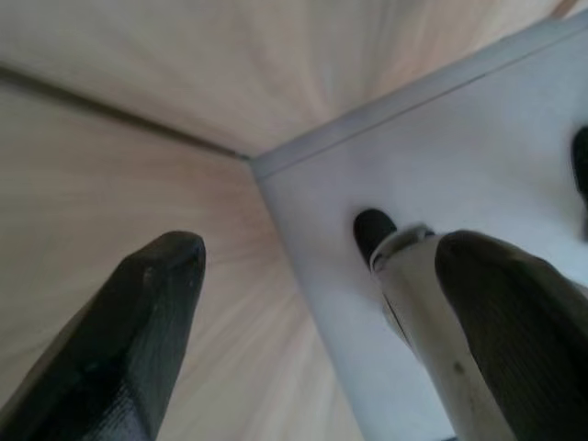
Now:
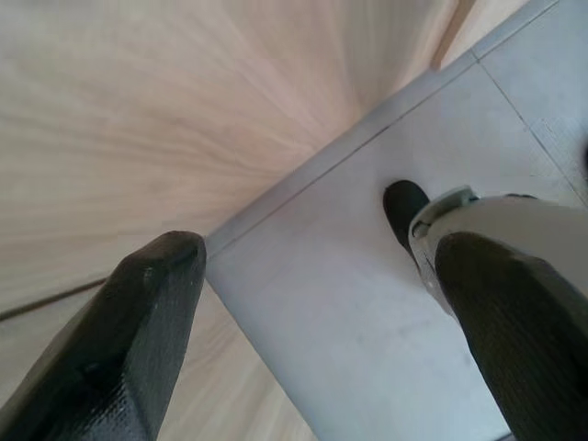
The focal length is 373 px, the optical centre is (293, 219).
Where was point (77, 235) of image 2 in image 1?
[254, 17]
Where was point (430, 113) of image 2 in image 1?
[548, 61]
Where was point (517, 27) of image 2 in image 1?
out of view
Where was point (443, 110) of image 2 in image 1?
[562, 60]
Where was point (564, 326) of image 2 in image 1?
on the gripper
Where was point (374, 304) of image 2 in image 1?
hidden
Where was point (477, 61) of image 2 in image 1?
out of view
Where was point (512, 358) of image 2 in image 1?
on the gripper
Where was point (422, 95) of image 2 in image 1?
[544, 40]
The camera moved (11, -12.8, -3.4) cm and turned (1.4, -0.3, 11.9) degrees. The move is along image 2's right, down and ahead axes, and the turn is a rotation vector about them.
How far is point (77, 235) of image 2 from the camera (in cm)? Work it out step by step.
Match in image 1: (254, 17)
Lens distortion: small
With the camera's turn undone = (254, 17) rotated by (-1.4, 0.3, -11.9) degrees = (217, 41)
Shift in y = 41 - 235 = -194 px
Pixels from centre = 41 - 219 = -178 px
Depth = (focal length * move down - pixels from centre * move ahead) / shift = (373 * (-12.8) - (-178) * (-3.4)) / (-194) = (-4774.4 - 605.2) / (-194) = -5379.6 / (-194) = 27.7 cm
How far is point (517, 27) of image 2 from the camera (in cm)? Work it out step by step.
Match in image 1: out of view, so can't triangulate
Depth by eye ≈ 55.3 cm
